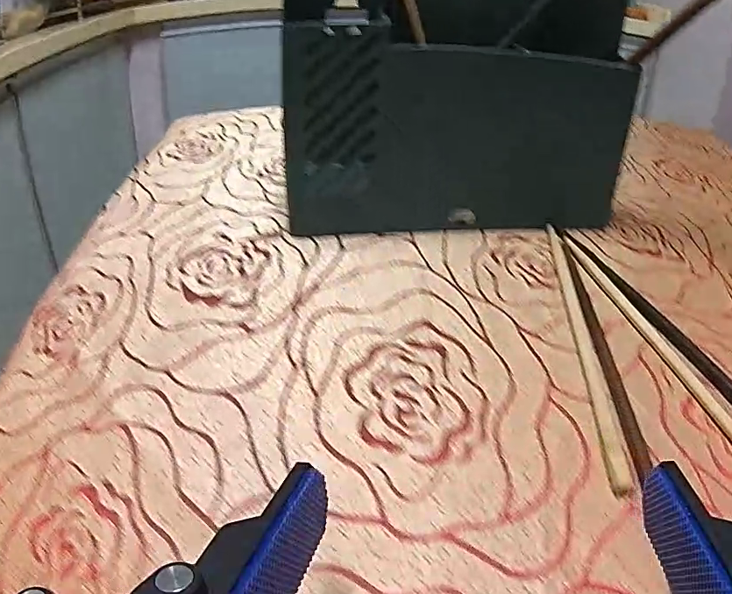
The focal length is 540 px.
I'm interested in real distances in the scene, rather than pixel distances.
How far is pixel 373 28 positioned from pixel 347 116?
5.1 cm

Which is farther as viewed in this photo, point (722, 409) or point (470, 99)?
point (470, 99)

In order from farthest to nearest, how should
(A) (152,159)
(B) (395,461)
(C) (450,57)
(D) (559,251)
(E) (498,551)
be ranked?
1. (A) (152,159)
2. (D) (559,251)
3. (C) (450,57)
4. (B) (395,461)
5. (E) (498,551)

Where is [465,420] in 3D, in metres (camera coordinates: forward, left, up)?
(0.203, -0.038, -0.048)

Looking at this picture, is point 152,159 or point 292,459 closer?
point 292,459

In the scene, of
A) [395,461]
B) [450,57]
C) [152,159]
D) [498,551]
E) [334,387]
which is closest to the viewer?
[498,551]

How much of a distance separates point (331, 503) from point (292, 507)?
0.268 ft

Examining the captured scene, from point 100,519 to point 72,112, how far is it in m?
0.921

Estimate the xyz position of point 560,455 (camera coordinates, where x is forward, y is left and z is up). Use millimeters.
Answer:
(186, -71, -59)

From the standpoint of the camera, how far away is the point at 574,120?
0.947ft

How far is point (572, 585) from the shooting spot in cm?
14.1

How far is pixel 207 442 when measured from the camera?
0.197 meters

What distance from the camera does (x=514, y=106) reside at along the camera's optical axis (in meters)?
0.283

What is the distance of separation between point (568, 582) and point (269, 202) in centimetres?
30.0

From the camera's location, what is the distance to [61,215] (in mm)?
854

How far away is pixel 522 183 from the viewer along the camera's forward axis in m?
0.313

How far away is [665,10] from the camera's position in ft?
3.206

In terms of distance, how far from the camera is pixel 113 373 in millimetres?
229

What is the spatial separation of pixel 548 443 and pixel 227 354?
14.3 cm

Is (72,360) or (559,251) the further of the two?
(559,251)

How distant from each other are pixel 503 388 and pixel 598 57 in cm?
23.3

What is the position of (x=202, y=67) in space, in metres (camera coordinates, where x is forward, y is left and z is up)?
(1.080, 0.377, 0.498)

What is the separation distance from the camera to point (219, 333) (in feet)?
0.823
